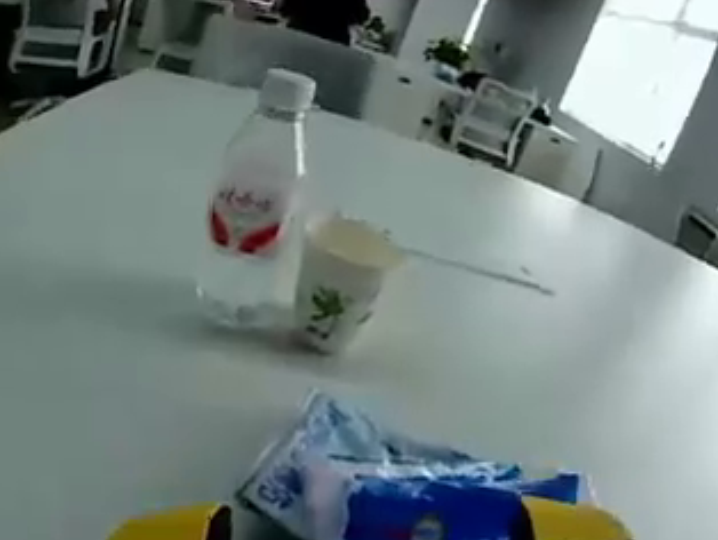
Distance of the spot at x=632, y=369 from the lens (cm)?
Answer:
It's roughly 47.8 centimetres from the lens.
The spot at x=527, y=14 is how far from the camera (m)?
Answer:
I'd say 5.243 metres.
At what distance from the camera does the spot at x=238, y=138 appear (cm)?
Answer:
27.3 centimetres from the camera.
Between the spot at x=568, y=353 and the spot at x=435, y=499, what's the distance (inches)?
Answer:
Looks like 13.0 inches.
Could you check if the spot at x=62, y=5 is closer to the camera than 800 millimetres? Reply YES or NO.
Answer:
NO
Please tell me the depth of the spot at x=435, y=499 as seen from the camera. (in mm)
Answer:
I'd estimate 187 millimetres.
